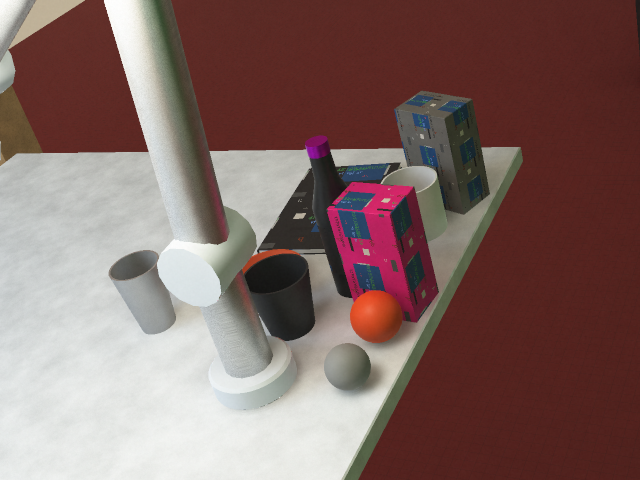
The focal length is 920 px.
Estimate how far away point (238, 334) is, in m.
1.10
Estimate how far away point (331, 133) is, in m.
3.98
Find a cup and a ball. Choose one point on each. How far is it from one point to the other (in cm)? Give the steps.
Cup: pixel (287, 304), depth ≈ 118.9 cm
Ball: pixel (347, 366), depth ≈ 108.2 cm
Gap in the image plane ≈ 9.9 cm
Depth gap = 118.9 - 108.2 = 10.7 cm
Distance = √(gap in the image plane² + depth gap²) = √(9.9² + 10.7²) = 14.6 cm
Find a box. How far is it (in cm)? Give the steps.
Location: (445, 146)
Opposite edges: (431, 92), (453, 211)
Size in the image = √((453 - 431)² + (211 - 92)²) = 121 px
True size ≈ 18.1 cm
Distance = focal length · true size / size in the image = 920 · 18.1 / 121 = 137.6 cm
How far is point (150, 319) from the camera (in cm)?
130.8
